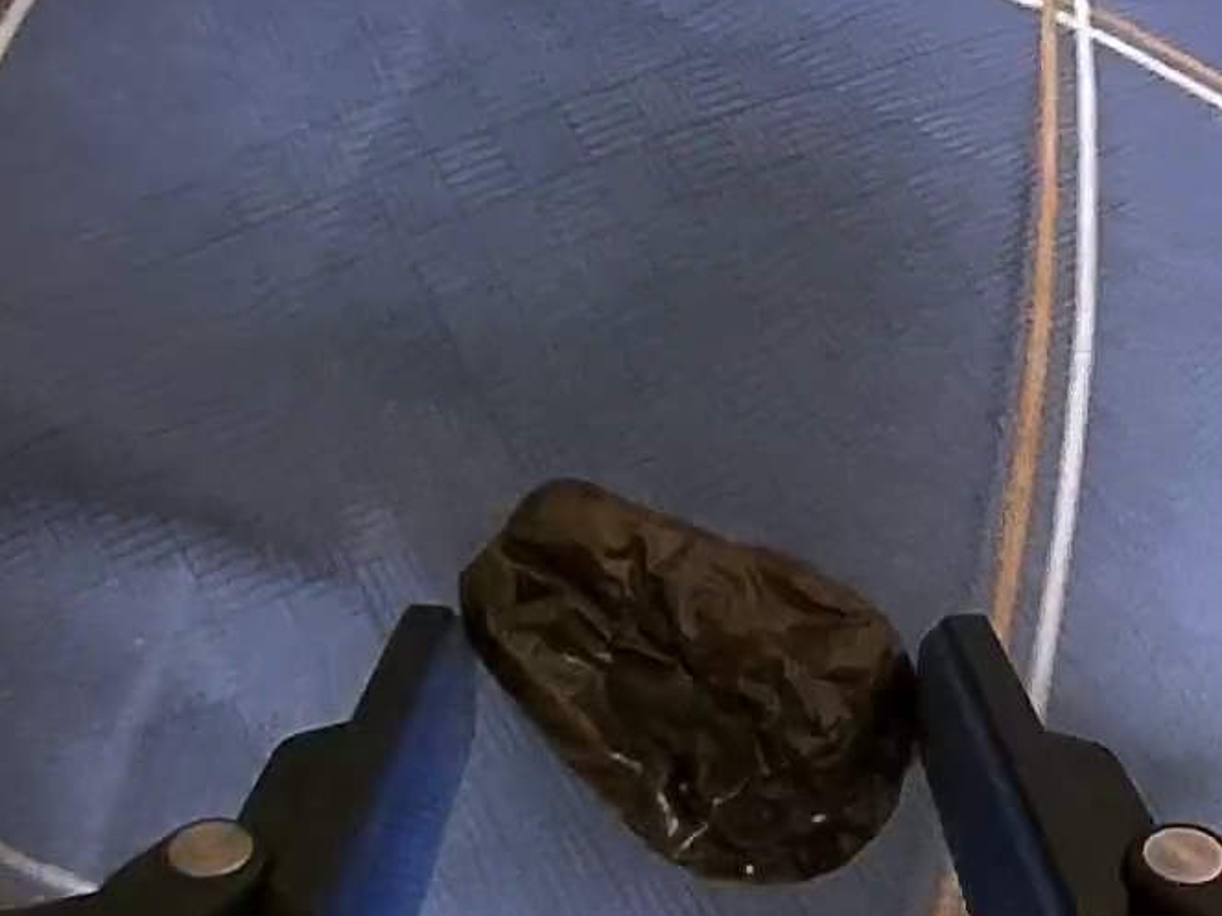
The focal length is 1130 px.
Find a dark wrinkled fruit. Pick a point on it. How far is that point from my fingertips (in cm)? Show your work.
Where the fingertips would meet: pixel (677, 627), depth ~ 13.1 cm
Dark wrinkled fruit: pixel (719, 690), depth ~ 11.1 cm
Forward = object depth - fingertip depth = 11.1 - 13.1 = -2.0 cm
Right of the fingertips ~ 0.4 cm
Down from the fingertips ~ 0.1 cm
Straight-line distance = sqrt(forward**2 + right**2 + down**2) = sqrt((-2.0)**2 + 0.4**2 + 0.1**2) = 2.0 cm
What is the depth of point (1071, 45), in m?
0.238
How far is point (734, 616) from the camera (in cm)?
11.3
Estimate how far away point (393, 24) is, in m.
0.189
